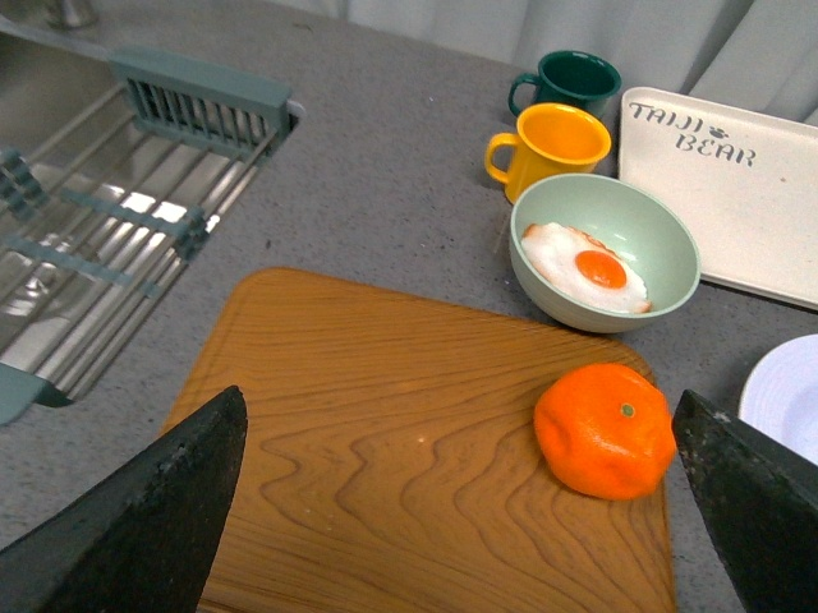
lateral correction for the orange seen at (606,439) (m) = right: 0.09
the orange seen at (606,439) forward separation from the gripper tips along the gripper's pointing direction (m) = 0.11
